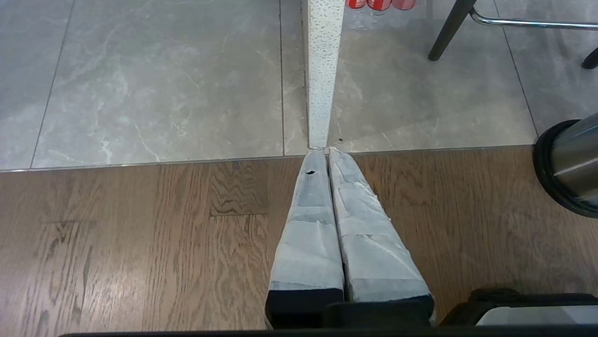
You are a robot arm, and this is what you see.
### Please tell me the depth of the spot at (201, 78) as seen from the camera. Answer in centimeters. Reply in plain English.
79 cm from the camera.

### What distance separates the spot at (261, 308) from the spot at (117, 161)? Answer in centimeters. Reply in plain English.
Close to 48 cm.

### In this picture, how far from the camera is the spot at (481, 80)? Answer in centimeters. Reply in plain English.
Approximately 77 cm.

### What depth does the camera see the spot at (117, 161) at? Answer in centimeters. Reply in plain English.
The depth is 72 cm.

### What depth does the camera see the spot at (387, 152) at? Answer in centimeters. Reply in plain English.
Close to 72 cm.

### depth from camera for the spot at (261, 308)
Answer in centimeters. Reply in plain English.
Close to 61 cm.

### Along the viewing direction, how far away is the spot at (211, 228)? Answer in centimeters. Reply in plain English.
Its depth is about 66 cm.

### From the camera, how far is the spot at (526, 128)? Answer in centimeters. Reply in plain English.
I'd say 73 cm.

